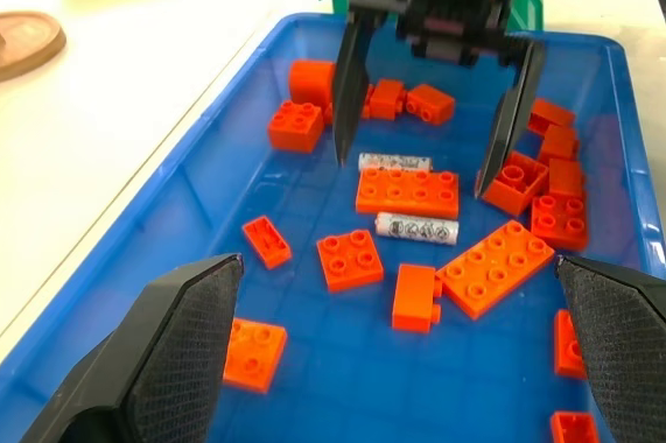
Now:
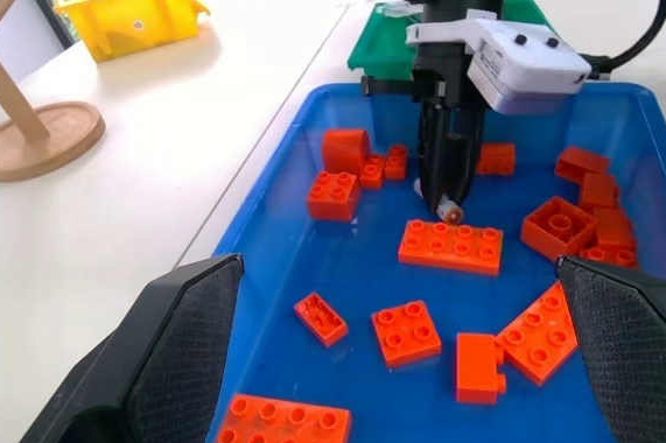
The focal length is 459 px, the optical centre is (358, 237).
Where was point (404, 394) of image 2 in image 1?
[341, 318]
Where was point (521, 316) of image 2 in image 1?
[465, 254]
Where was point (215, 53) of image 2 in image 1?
out of view
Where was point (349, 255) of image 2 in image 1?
[304, 185]
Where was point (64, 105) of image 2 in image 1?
[22, 14]
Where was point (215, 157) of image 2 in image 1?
[180, 81]
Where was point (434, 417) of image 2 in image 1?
[368, 341]
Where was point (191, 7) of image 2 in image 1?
out of view
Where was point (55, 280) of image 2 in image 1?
[1, 188]
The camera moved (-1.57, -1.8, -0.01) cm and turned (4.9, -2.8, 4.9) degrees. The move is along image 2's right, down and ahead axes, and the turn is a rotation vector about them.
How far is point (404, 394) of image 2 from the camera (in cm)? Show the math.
Match in image 1: (341, 318)
Lens distortion: small
Corrected for the turn = (341, 318) rotated by (-4.9, 2.8, -4.9) degrees = (372, 359)
Disparity in y = 359 − 394 = -35 px
Pixels from centre = 359 − 237 = 122 px
Depth = (focal length × move down − pixels from centre × move ahead) / disparity = (459 × (-1.8) − 122 × (-0.01)) / (-35) = (-826.2 − (-1.22)) / (-35) = -824.98 / (-35) = 23.6 cm
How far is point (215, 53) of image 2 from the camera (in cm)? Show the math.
Match in image 1: out of view, so can't triangulate
Depth ≈ 60.7 cm
